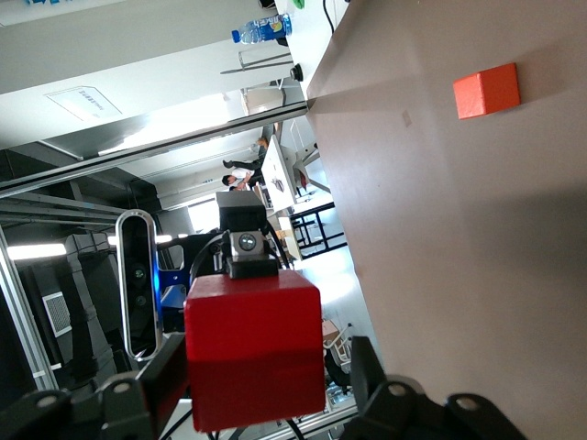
Now determine: the point at column 404, row 203 or the point at column 238, row 251, which is farther from the camera?
point at column 404, row 203

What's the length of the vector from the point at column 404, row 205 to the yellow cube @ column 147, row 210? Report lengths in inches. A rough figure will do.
yellow cube not visible

Find a red block. Give the pixel, then the depth in inches.
column 252, row 349, 6 inches

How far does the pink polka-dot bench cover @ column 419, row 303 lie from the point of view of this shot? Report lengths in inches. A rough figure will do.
can't see any pink polka-dot bench cover

Is the point at column 128, row 92 set back farther from the camera than the point at column 455, row 258? True or false?
true

